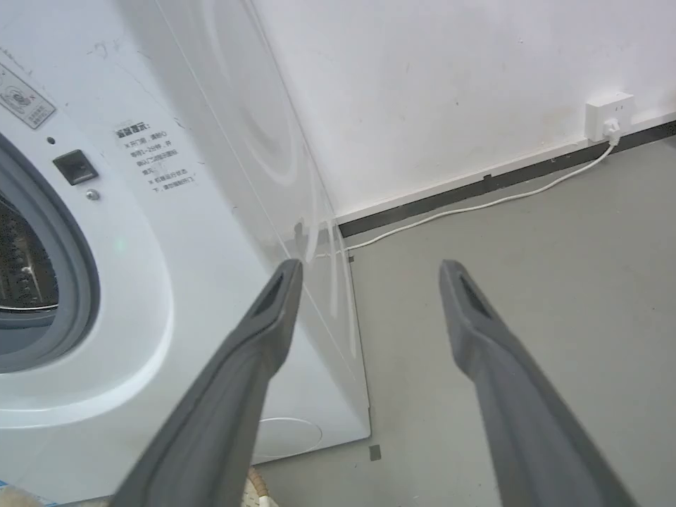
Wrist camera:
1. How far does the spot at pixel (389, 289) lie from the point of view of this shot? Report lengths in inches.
29.0 inches
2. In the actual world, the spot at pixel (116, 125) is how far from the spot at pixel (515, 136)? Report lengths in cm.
81.4 centimetres
